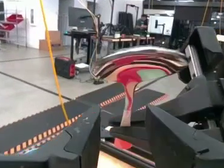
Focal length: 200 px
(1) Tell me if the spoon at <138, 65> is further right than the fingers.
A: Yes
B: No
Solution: A
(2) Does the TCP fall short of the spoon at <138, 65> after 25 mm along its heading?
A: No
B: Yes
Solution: B
